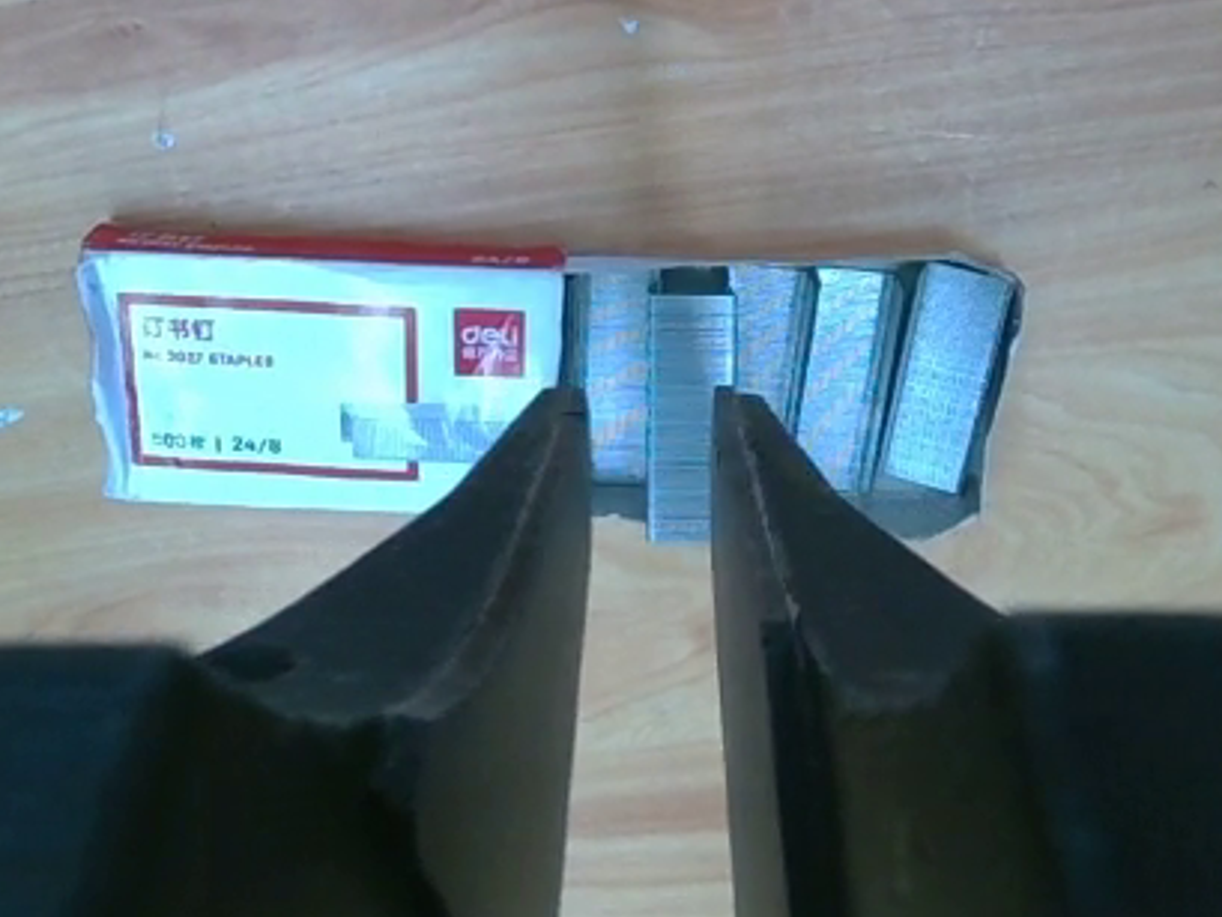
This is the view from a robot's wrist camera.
[INFO] the red-and-white box at 315,365 width, estimated: 0.04 m
[INFO] true length of the red-and-white box at 315,365: 0.06 m
[INFO] the red-and-white box at 315,365 camera range: 0.18 m
